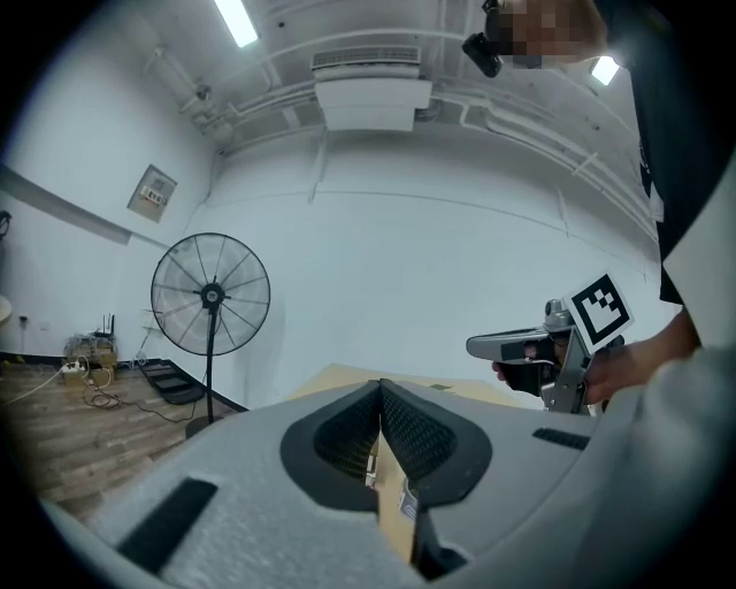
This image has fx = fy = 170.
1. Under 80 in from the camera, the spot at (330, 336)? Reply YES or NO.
YES
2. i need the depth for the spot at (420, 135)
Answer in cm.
approx. 147.1 cm
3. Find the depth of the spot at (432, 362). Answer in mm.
approx. 1109 mm
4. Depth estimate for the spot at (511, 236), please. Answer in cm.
approx. 120.3 cm
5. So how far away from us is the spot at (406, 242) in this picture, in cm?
approx. 127.0 cm
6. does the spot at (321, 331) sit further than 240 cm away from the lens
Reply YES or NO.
NO
